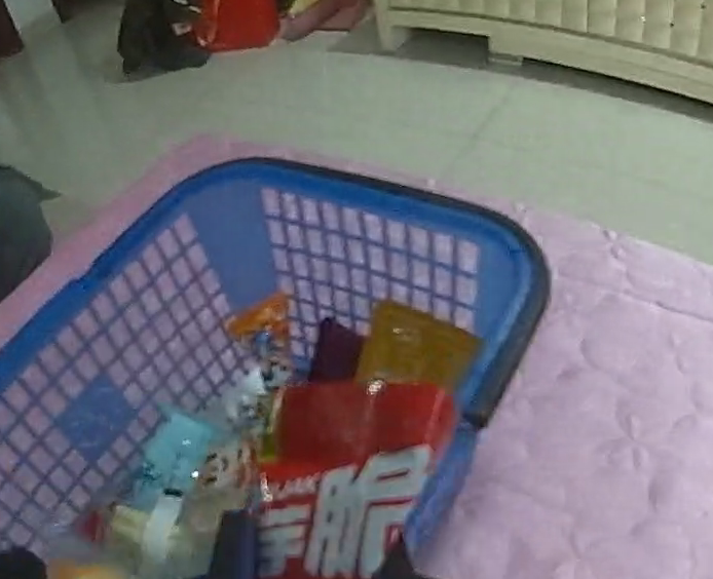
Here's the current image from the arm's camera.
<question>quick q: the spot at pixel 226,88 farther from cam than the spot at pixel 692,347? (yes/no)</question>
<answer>Yes</answer>
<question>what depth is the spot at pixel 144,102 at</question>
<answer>64.1 inches</answer>
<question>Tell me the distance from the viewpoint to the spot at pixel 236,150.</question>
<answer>21.2 inches</answer>
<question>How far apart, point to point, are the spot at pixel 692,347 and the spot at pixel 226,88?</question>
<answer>57.8 inches</answer>
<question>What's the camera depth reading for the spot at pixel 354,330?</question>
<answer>12.0 inches</answer>
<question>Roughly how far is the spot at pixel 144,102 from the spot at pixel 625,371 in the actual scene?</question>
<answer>62.9 inches</answer>
